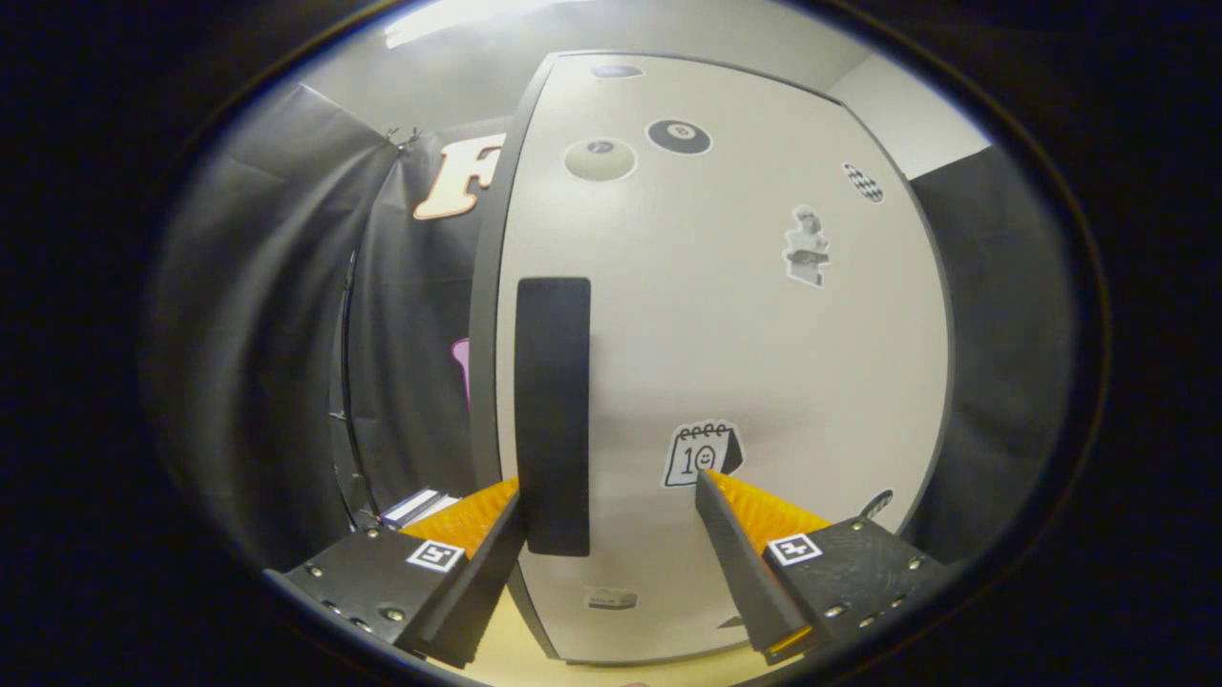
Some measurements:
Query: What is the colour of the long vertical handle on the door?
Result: The handle is black.
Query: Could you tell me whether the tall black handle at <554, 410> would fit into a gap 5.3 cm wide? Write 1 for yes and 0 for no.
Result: 1
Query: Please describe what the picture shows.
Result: A two-fingered gripper is positioned in front of a pale, sticker-decorated door with a long vertical handle, with dark sheeting hanging in the background.
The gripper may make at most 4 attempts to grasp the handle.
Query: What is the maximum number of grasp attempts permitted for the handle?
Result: The maximum is 4 attempts.
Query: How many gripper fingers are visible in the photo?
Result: Two gripper fingers.
